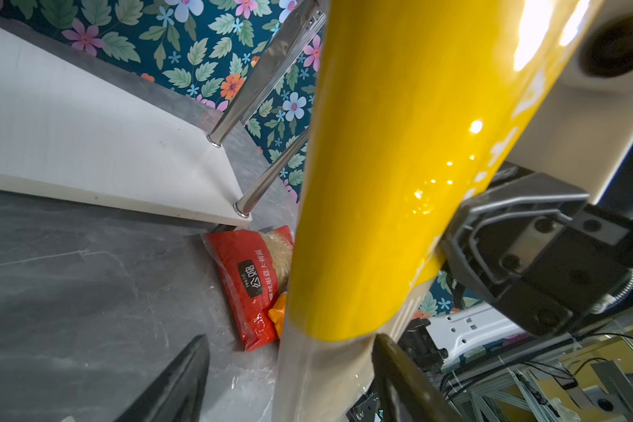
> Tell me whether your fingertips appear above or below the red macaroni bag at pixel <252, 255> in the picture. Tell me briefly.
In the picture, the fingertips are below the red macaroni bag at pixel <252, 255>.
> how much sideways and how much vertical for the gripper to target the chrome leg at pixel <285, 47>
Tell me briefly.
You'd go 0.8 cm left and 14.2 cm up.
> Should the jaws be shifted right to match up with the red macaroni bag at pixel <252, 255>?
Nope.
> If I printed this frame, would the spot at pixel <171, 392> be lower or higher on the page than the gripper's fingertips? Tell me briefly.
The spot at pixel <171, 392> is lower in the frame.
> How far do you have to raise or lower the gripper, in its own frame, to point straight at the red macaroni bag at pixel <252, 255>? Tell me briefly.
Move the gripper 12.3 cm down.
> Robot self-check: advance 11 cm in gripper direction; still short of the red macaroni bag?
Yep.
